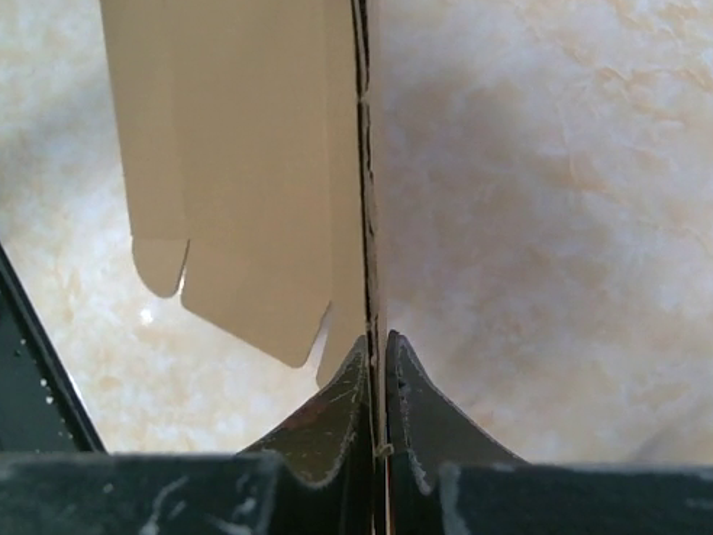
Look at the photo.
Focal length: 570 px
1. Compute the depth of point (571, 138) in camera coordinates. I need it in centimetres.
~45.0 cm.
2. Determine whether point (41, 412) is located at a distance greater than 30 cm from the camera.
Yes.
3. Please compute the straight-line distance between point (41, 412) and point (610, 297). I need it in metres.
~0.491 m.
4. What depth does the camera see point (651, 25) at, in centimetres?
~45.1 cm.
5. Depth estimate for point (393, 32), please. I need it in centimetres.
~50.5 cm.
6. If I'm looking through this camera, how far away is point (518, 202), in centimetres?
~45.2 cm.
